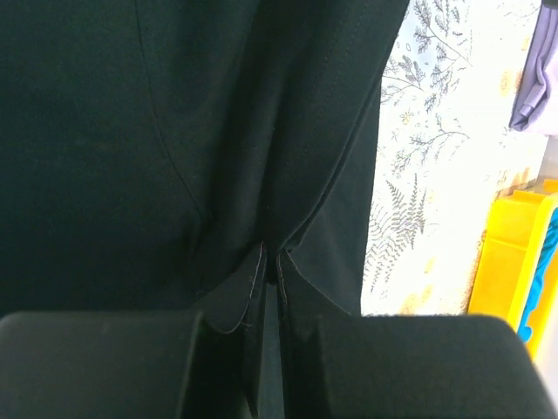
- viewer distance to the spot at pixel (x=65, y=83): 10.9 cm
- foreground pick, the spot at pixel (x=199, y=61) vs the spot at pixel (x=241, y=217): the spot at pixel (x=199, y=61)
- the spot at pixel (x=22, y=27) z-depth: 9.8 cm
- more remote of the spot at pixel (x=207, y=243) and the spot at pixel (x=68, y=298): the spot at pixel (x=207, y=243)
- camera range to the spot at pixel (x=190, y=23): 12.8 cm
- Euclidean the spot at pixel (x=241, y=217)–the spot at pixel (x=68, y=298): 7.6 cm
